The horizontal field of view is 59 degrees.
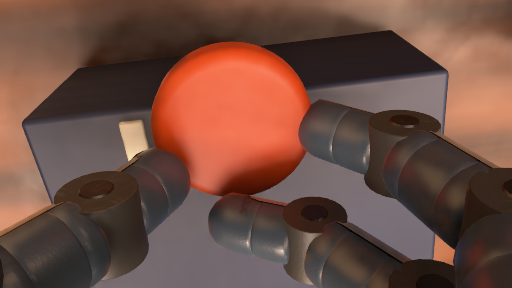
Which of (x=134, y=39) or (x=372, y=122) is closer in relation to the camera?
(x=372, y=122)

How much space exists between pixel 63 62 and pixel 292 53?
101 mm

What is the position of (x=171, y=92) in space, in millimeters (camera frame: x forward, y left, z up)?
(114, 21, 13)

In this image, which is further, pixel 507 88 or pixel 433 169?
pixel 507 88

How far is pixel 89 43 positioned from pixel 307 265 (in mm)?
142

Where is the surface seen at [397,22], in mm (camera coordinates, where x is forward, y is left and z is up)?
(196, -62, 53)

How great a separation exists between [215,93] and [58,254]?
0.052m

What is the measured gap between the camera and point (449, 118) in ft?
0.714

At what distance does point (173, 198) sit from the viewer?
0.115m

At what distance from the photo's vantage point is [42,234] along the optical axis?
0.087m

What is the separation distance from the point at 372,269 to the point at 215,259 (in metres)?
0.091

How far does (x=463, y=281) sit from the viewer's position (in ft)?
0.214

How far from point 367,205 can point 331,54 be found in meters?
0.059

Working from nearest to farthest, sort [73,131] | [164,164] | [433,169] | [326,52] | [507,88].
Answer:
[433,169] → [164,164] → [73,131] → [326,52] → [507,88]

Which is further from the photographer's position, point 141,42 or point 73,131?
point 141,42

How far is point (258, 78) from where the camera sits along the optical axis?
0.113 metres

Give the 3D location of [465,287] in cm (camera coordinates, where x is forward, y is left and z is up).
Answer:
(6.4, -3.0, -2.0)

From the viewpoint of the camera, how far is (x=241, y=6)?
7.49 inches

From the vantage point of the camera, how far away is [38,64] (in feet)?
0.649

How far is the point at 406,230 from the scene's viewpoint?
17.1 cm

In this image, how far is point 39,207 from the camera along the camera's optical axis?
23.1cm

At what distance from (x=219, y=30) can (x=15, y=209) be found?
140 mm

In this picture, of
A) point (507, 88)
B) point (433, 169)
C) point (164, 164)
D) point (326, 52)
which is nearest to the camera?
point (433, 169)
